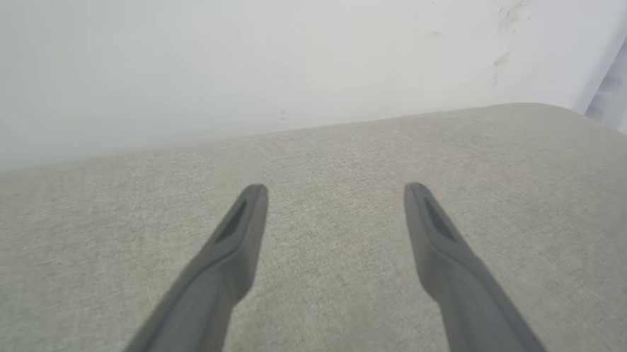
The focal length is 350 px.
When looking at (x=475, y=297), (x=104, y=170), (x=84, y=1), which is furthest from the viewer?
(x=84, y=1)

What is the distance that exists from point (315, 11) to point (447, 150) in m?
0.267

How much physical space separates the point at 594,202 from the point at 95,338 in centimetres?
37.4

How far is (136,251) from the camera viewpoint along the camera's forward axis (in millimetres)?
210

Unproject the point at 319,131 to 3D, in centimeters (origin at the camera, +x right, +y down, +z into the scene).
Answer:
(0.7, -4.9, 37.9)

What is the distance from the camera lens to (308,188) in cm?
27.2

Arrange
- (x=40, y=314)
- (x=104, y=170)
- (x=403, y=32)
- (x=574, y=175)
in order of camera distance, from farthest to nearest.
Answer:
1. (x=403, y=32)
2. (x=574, y=175)
3. (x=104, y=170)
4. (x=40, y=314)

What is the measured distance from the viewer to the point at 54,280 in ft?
0.625

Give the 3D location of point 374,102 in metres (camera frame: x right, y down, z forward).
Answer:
(0.105, -0.127, 0.591)

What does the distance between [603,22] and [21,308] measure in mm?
1038

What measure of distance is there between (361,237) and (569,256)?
149 mm

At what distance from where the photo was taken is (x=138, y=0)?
382 millimetres

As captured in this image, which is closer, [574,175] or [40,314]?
[40,314]

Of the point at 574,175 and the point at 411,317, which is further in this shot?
the point at 574,175

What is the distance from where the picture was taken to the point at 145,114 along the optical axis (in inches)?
17.68

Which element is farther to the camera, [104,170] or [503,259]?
[104,170]

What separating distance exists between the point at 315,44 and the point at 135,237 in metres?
0.369

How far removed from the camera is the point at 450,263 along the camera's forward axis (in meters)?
0.074

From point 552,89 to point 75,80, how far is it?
917mm

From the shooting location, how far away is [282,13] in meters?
0.450

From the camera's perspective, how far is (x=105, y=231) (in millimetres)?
223

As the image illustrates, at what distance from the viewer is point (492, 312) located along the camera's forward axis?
6.2 centimetres

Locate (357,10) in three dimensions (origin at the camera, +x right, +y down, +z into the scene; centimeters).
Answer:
(6.2, -23.8, 48.7)
